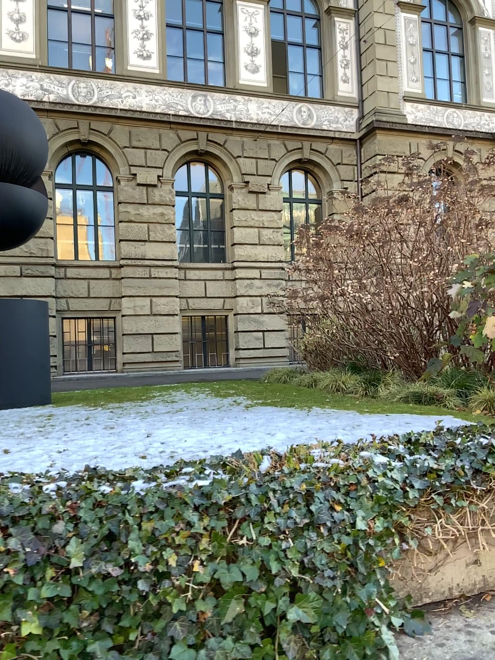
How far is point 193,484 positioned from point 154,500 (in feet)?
0.57

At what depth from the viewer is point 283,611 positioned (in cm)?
172

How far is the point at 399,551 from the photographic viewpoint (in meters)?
2.10

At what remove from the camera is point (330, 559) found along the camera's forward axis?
183cm

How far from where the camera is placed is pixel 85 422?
458 centimetres

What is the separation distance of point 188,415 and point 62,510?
3110 millimetres

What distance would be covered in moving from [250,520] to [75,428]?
2.79 m

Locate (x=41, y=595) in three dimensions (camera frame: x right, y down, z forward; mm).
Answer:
(-590, 785, 1573)

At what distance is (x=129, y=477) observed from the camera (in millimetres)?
2020

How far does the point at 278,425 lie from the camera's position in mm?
4137

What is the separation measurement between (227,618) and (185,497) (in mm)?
403

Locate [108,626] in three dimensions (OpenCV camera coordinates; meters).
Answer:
(-0.41, 0.91, 1.64)

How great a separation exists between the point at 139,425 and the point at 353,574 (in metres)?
2.71

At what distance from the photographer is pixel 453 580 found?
2246mm

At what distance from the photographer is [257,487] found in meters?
2.00

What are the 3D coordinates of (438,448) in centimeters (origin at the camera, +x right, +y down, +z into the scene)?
(85, 56, 243)

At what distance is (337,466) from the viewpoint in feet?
7.18
